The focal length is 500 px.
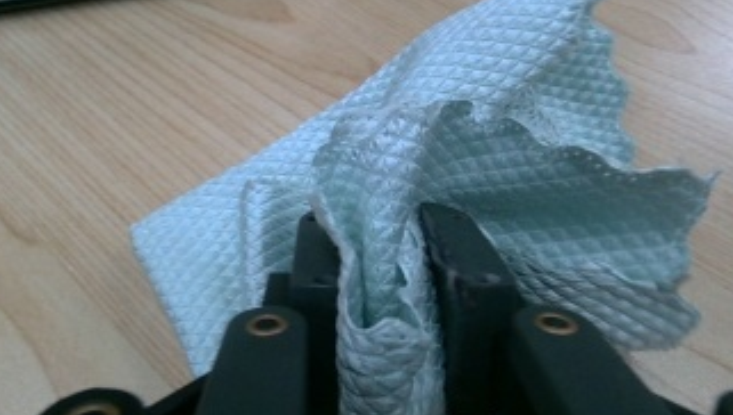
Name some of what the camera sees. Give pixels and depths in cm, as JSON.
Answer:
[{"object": "cloth", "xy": [524, 140], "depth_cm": 9.2}]

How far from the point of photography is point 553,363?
0.202 feet

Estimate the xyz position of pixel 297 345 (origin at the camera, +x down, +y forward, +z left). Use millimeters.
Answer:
(18, 64, 9)

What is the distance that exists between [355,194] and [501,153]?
2.8 cm

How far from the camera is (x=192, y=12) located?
15.0 centimetres

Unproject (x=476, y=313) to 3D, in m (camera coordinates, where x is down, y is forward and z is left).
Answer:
(0.016, 0.073, -0.016)

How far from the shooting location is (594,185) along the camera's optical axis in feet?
0.30

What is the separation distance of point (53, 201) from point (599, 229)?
13.0 cm

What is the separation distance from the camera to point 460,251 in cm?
8.2

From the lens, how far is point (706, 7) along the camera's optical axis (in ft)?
0.47

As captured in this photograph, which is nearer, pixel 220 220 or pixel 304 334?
pixel 304 334

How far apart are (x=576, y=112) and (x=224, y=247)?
75 mm

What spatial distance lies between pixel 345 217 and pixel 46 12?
13.3cm

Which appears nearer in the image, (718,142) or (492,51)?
(492,51)

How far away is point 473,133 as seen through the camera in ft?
0.30

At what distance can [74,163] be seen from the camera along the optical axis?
130 millimetres

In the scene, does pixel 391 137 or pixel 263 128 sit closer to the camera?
pixel 391 137

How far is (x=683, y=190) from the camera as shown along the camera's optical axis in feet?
0.29
